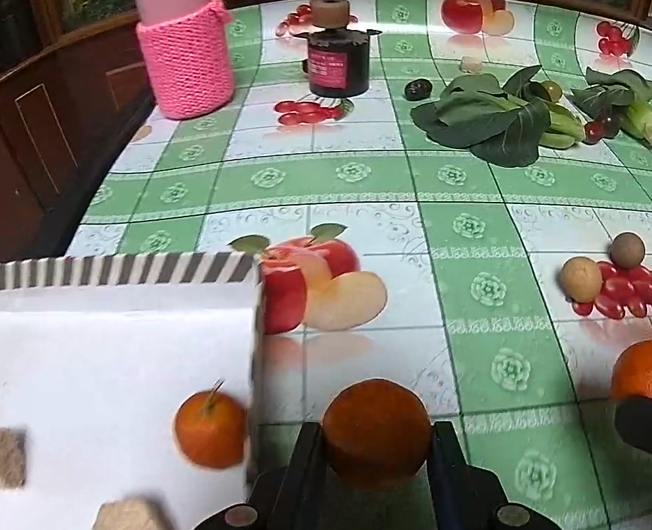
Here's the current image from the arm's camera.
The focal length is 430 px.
Estimate the distance from the camera to point <384, 337>. Report lengths in cm. Tell me briefly.
About 19.9 cm from the camera.
does point <299, 139> sit further than 50 cm away from the lens
no
Compared with point <492, 33>, is point <204, 264> farther from the camera?
no
Point <492, 33> and point <313, 520>: distance in cm? Tell me briefly.
Just about 53.3 cm.
In this image, which is closer: point <239, 125> or point <313, 520>? Tell me briefly.
Going with point <313, 520>.
